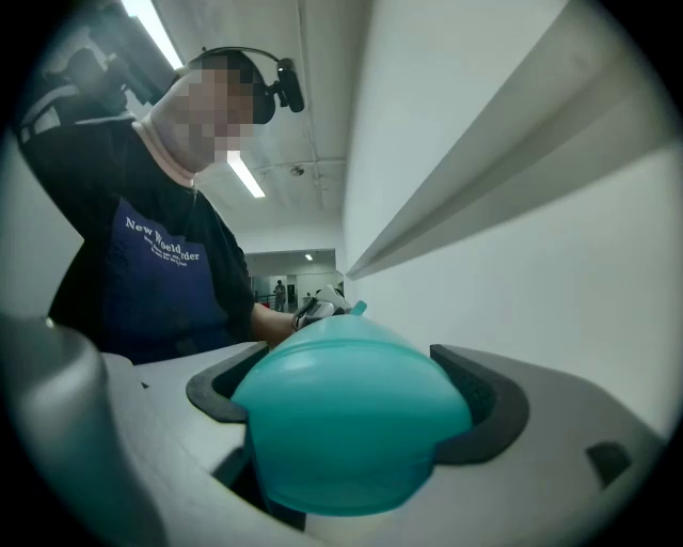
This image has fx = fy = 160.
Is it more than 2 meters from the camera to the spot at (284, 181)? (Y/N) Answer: Y
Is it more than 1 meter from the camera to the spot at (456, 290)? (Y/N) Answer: N
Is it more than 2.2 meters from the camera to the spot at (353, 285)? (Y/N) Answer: Y
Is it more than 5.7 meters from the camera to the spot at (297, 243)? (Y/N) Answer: N
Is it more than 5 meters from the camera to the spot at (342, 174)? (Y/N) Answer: N
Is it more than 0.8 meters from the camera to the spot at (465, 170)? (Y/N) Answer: N
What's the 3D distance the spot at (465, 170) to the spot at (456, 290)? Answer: 0.39 meters
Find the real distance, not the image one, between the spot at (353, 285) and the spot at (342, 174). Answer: 2.10 meters
